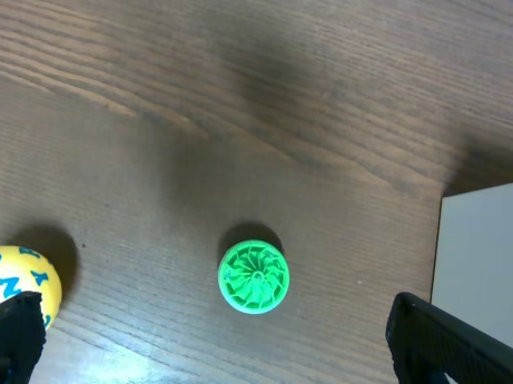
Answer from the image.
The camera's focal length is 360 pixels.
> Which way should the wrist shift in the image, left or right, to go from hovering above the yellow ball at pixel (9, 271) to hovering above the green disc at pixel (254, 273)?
right
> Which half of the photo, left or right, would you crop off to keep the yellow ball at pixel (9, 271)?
right
